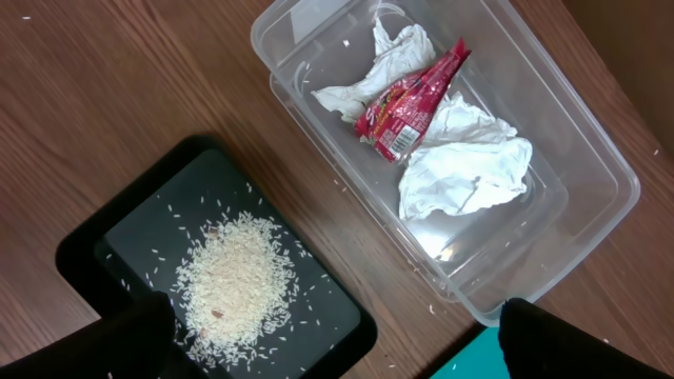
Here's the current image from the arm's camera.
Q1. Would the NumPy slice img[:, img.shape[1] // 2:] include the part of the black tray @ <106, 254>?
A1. no

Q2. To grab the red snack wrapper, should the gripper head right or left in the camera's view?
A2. right

